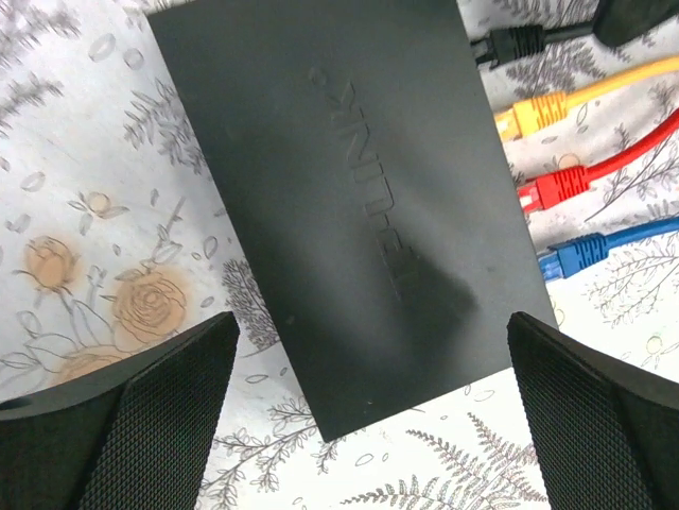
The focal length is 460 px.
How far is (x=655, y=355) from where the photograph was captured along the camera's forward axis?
7.80 inches

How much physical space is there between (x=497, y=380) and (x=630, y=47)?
6.07 inches

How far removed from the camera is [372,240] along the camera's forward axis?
0.161 m

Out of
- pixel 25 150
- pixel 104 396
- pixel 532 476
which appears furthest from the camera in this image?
pixel 532 476

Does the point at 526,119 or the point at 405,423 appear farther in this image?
the point at 405,423

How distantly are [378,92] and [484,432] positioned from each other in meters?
0.151

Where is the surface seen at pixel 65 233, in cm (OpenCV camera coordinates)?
(-10.4, -0.8, 18.3)

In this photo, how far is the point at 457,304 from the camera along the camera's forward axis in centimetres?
16.4

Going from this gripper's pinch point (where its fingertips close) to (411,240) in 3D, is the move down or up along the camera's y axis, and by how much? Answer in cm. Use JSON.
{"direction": "up", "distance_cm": 2.5}

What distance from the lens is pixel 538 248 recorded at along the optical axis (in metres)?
0.190

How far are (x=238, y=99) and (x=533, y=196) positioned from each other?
113 millimetres

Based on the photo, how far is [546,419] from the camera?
0.363 feet

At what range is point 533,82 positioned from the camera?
0.182 m

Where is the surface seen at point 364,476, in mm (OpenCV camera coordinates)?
(11, 98, 199)

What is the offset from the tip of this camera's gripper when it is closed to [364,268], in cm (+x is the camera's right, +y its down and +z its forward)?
(-0.2, -1.6, 1.3)

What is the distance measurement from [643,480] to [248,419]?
0.155 meters

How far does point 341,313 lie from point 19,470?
10.9 cm

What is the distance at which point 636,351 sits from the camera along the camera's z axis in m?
0.198

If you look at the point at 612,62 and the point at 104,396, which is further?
the point at 612,62

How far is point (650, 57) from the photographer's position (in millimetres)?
183

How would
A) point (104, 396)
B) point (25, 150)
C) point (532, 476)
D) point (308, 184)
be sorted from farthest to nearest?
point (532, 476) > point (25, 150) > point (308, 184) > point (104, 396)

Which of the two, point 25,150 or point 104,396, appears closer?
point 104,396

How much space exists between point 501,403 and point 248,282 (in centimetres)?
12.2

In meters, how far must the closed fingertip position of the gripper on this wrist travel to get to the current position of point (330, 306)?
0.020

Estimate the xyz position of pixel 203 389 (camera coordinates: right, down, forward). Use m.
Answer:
(-0.035, 0.035, 0.122)

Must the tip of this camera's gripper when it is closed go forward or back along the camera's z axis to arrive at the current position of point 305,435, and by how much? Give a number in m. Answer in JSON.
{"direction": "forward", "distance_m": 0.047}

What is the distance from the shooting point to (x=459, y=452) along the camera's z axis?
200 mm
